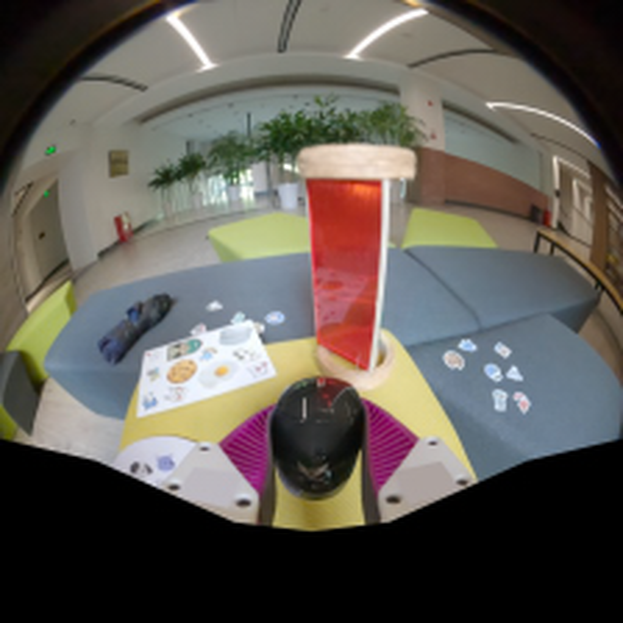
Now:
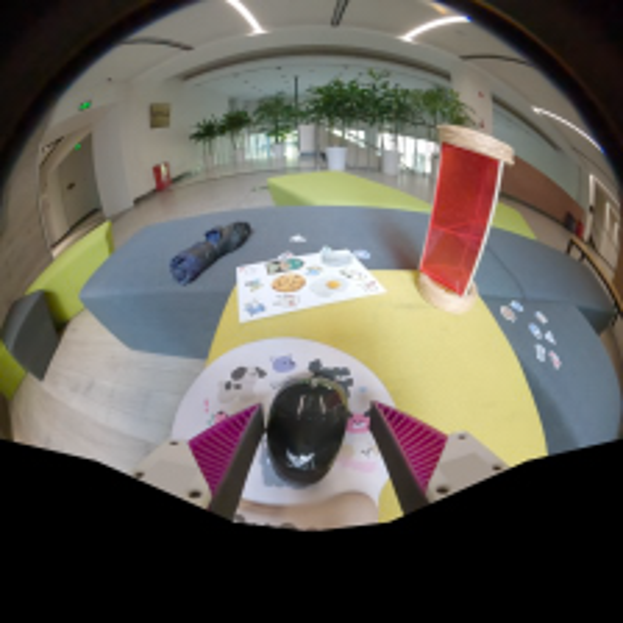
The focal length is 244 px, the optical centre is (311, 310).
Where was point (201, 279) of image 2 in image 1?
[127, 359]
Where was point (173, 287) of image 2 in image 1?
[106, 367]
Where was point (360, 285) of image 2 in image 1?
[249, 368]
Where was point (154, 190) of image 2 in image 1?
[116, 242]
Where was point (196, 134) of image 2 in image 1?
[154, 182]
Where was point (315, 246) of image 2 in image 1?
[229, 314]
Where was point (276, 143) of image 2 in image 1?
[232, 185]
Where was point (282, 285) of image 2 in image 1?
[175, 374]
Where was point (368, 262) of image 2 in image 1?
[276, 330]
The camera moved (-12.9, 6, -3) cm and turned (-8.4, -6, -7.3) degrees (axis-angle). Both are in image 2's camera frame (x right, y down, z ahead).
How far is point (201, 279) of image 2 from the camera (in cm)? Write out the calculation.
Same point in image 1: (127, 359)
Lens distortion: too large to triangulate
Depth by eye ≈ 48.6 cm
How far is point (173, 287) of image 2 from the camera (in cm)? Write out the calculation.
Same point in image 1: (106, 367)
Lens distortion: too large to triangulate
Depth by eye ≈ 48.0 cm
